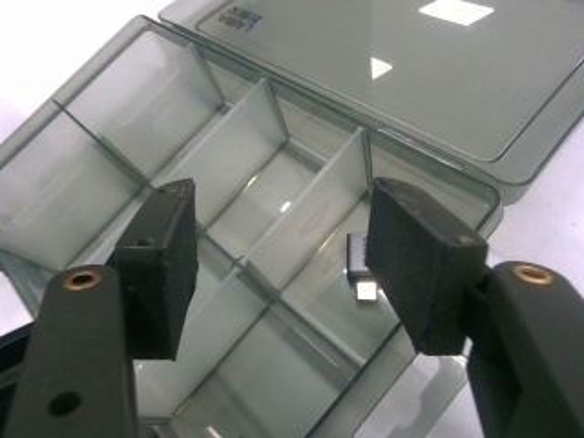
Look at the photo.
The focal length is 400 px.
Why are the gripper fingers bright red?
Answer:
They're not red, they're black.
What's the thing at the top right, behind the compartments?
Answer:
The box's clear grey lid
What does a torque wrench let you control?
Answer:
It lets you control how much torque is applied when tightening a fastener.
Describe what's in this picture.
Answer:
A black two-finger gripper is over an open, clear grey plastic box with dividers, with a small dark connector-like piece in one compartment.
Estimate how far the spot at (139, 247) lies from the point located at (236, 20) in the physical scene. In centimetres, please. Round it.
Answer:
21
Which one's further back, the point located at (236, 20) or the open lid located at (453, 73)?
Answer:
point located at (236, 20)
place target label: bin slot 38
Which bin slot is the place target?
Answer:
The place target is bin slot 38.
